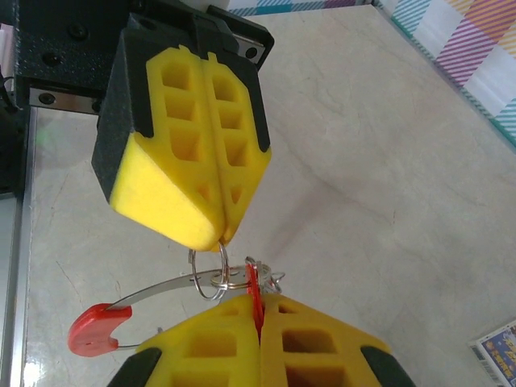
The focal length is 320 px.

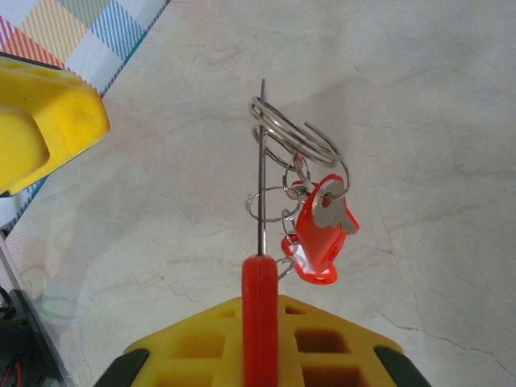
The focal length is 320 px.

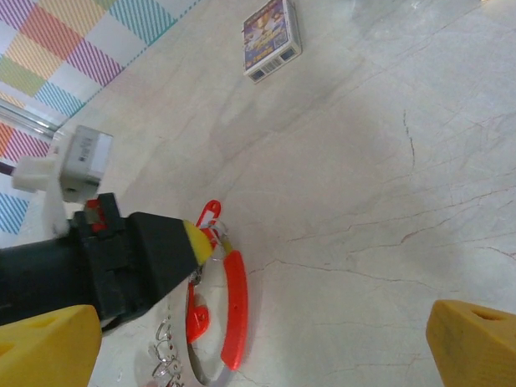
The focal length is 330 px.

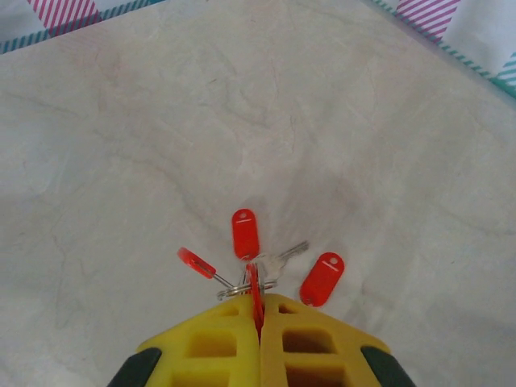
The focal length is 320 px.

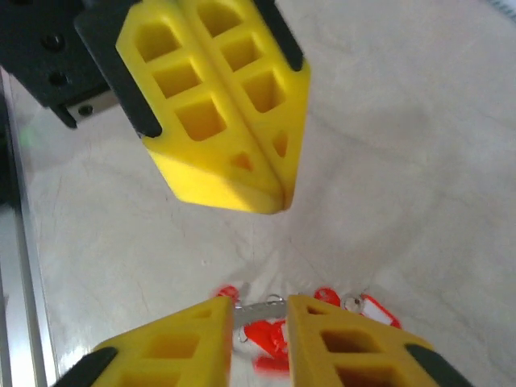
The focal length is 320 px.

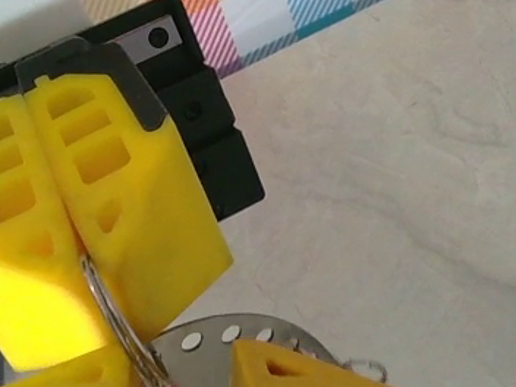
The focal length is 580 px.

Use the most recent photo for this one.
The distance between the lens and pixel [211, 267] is 10.6 centimeters.
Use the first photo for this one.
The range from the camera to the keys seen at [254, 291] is 8.4 centimeters.
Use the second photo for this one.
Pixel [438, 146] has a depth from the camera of 25.6 centimeters.
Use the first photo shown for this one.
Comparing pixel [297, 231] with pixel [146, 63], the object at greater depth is pixel [297, 231].
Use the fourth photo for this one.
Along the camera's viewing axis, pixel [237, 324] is 7.3 centimeters out.
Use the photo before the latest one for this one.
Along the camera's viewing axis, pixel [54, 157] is 39.8 centimeters out.
